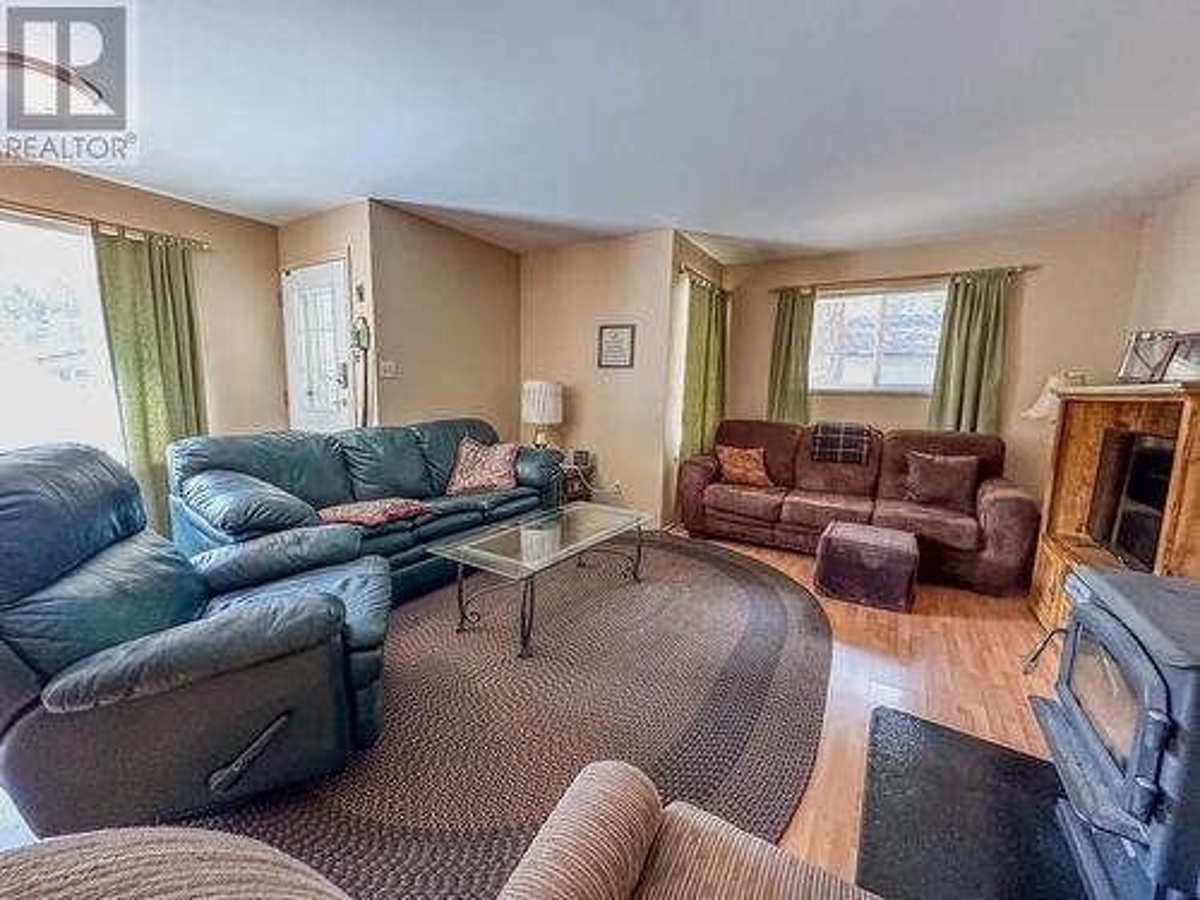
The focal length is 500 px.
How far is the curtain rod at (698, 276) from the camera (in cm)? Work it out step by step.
Endpoints: (680, 267), (725, 290)
Real size ≈ 40.4 cm
Size in the image = sqrt((725 - 680)^2 + (290 - 267)^2) = 51 px
Distance = focal length * real size / size in the image = 500 * 40.4 / 51 = 396.1 cm
